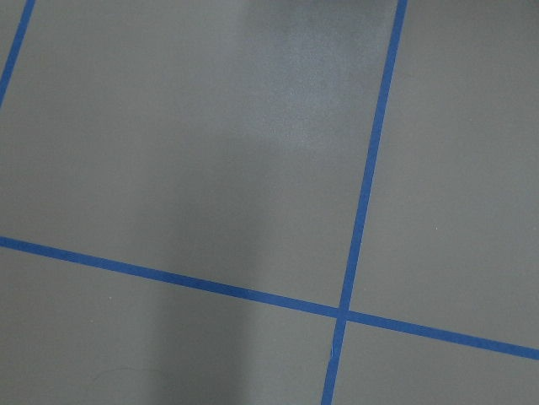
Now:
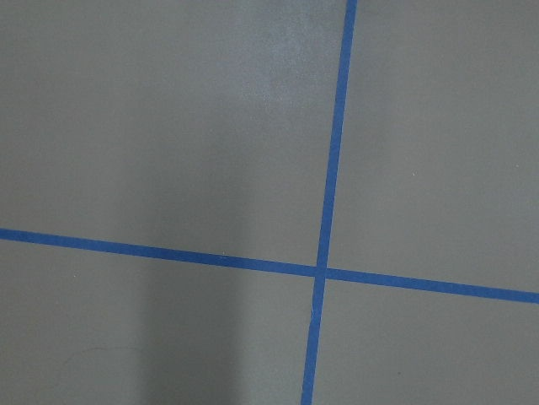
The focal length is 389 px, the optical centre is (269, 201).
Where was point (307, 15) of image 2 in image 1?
[347, 72]
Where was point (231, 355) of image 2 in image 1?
[251, 387]
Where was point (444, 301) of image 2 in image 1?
[458, 352]
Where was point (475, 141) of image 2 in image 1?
[496, 201]
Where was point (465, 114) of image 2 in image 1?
[488, 175]
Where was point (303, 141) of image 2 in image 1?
[335, 188]
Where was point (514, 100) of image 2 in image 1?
[535, 167]
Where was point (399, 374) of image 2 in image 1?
out of view
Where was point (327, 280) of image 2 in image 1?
[348, 322]
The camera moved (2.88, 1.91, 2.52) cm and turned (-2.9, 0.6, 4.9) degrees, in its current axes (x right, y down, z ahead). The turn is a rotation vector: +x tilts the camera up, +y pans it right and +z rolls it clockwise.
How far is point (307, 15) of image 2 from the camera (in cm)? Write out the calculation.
In image 1: (347, 72)
Lens distortion: small
Without the rotation = (347, 72) rotated by (2.9, -0.6, -4.9) degrees = (332, 44)
Shift in y = 44 - 15 = 29 px
Pixels from centre = 44 - 201 = -157 px
Depth = (focal length * move down - pixels from centre * move ahead) / shift = (389 * 1.91 - (-157) * 2.52) / 29 = (742.99 - (-395.64)) / 29 = 1138.63 / 29 = 39.3 cm
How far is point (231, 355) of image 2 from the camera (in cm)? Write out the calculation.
In image 1: (251, 387)
Lens distortion: small
Without the rotation = (251, 387) rotated by (2.9, -0.6, -4.9) degrees = (262, 364)
Shift in x = 262 - 231 = 31 px
Pixels from centre = 262 - 269 = -7 px
Depth = (focal length * move right - pixels from centre * move ahead) / shift = (389 * 2.88 - (-7) * 2.52) / 31 = (1120.32 - (-17.64)) / 31 = 1137.96 / 31 = 36.7 cm
